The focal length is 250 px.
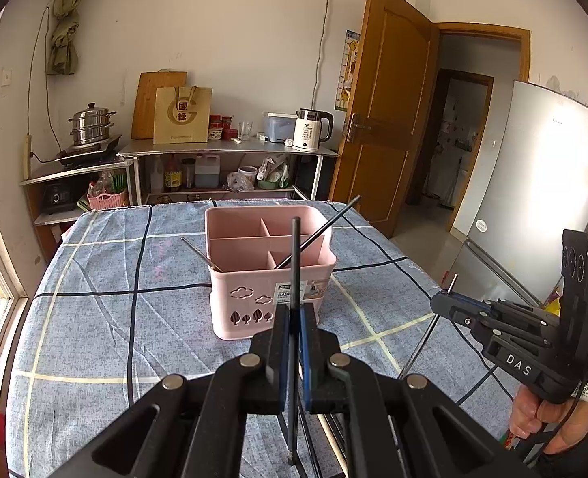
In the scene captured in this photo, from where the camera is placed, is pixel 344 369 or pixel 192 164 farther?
pixel 192 164

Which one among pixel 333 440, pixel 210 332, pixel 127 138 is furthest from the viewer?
pixel 127 138

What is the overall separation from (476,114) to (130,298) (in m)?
3.841

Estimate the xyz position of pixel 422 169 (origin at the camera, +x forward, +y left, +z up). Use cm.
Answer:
(293.2, -171.6, 93.8)

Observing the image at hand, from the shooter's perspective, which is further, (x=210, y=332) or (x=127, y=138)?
(x=127, y=138)

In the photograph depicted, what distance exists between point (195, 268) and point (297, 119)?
114.1 cm

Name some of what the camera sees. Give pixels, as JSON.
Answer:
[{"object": "black chopstick", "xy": [295, 259]}]

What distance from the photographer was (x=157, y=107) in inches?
40.26

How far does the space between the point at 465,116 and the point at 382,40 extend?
257.2cm

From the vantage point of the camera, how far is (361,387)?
0.065 meters

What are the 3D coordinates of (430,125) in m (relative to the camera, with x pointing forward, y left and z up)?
(2.651, -1.765, 1.476)

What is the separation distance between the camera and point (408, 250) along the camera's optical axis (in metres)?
2.047

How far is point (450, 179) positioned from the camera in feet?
11.075

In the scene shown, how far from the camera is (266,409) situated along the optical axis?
6.4cm

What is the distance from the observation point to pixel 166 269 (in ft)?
1.230

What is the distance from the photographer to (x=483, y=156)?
6.741 feet

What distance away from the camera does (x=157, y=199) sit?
1.399 metres

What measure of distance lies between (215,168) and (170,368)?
4.592ft
